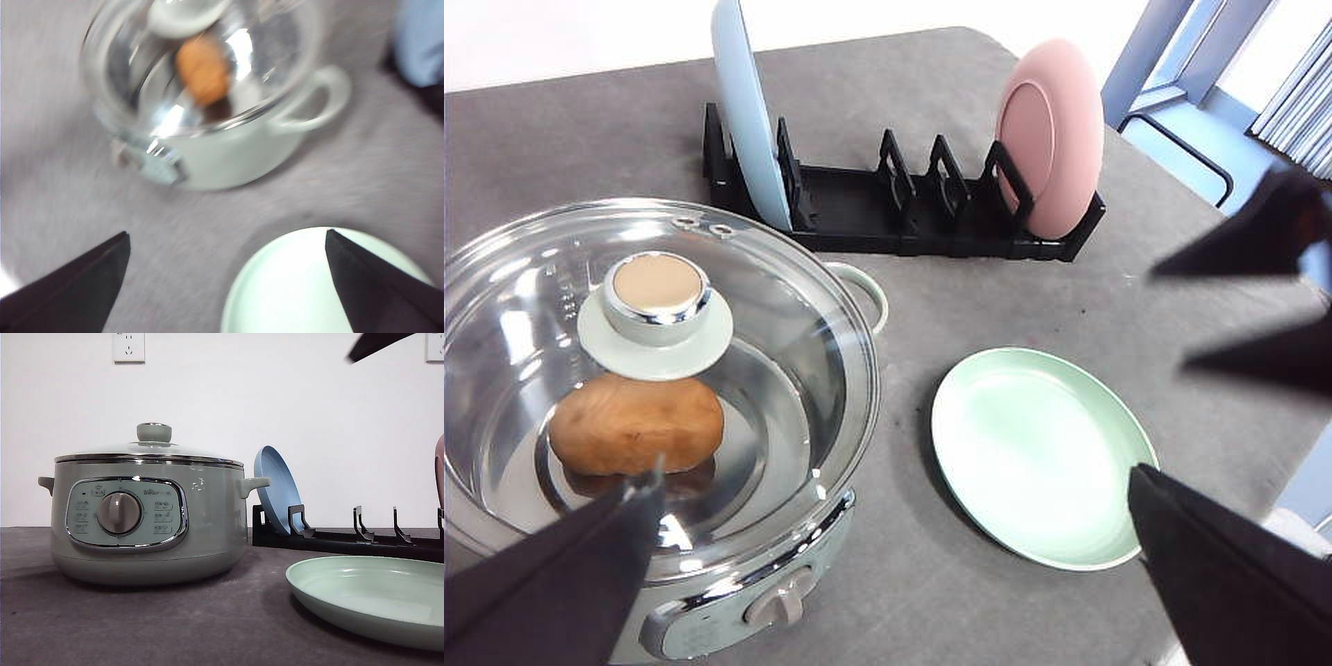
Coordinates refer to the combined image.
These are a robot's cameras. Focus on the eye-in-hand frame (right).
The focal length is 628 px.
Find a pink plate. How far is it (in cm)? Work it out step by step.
Location: (1054, 132)
Opposite edges: (1049, 40), (1049, 239)
Apparent size = 239 - 40 = 199 px
Real size ≈ 19.5 cm
Depth = focal length * real size / apparent size = 628 * 19.5 / 199 = 61.5 cm
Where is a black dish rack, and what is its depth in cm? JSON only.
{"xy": [903, 208], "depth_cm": 65.5}
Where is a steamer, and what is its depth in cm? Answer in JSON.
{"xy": [743, 576], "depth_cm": 29.4}
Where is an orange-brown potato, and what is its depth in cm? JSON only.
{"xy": [635, 424], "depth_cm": 35.3}
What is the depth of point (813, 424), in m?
0.441
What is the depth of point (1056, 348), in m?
0.641
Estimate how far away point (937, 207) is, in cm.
71.7
